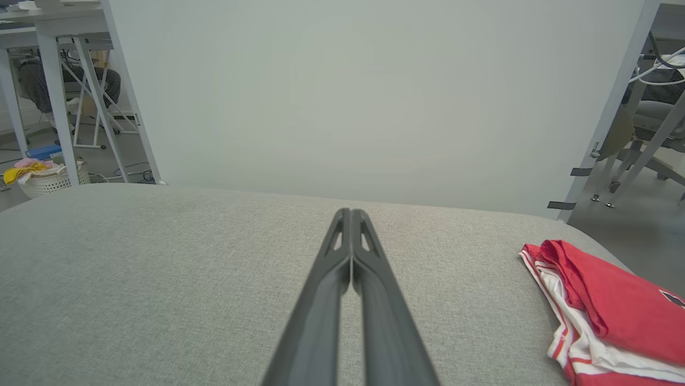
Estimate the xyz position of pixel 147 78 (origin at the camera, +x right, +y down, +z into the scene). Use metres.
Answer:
(-0.531, -0.313, 0.704)

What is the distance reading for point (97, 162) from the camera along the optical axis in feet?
5.97

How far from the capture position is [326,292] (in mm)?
68

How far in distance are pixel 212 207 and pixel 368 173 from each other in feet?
1.32

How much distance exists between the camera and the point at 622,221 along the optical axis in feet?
4.07

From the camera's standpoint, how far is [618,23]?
0.47 meters

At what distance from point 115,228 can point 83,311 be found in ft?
0.54

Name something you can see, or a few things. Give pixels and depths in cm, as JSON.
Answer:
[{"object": "garment", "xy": [604, 311], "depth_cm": 22.9}]

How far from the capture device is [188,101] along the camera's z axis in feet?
2.34

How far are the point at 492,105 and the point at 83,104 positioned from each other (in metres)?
3.07

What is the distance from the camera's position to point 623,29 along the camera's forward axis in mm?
470

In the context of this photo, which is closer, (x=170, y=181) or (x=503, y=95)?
(x=503, y=95)

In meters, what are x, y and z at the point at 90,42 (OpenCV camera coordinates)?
(-1.213, -0.723, 1.200)

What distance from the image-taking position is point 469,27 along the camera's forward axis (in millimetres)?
522

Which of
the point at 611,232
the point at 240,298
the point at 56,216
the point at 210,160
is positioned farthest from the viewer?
the point at 611,232

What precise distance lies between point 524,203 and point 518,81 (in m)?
0.31

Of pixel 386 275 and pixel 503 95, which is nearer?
pixel 386 275

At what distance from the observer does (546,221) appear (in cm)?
46.7
